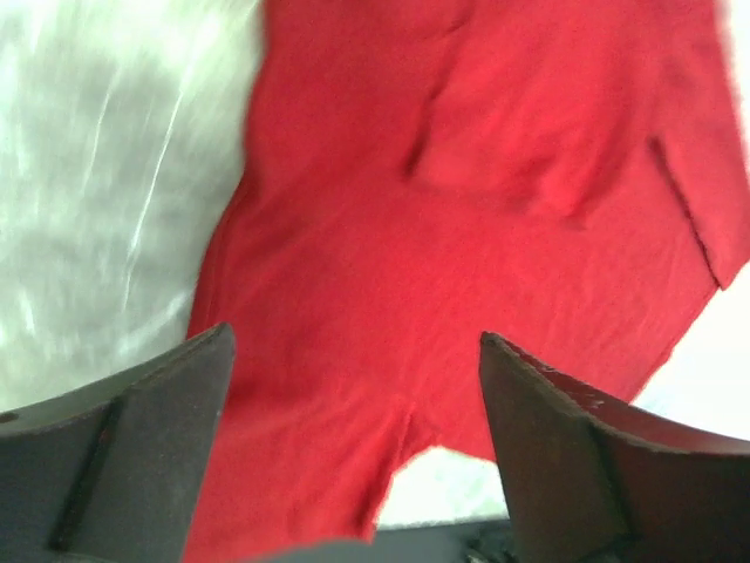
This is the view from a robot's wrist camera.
In a list sorted by increasing x-coordinate, would an object exactly at the image centre come after or before the sleeve seen at x=699, y=131? Before
Which way should the gripper drift, left or right, to steer clear of the sleeve seen at x=699, y=131? Left
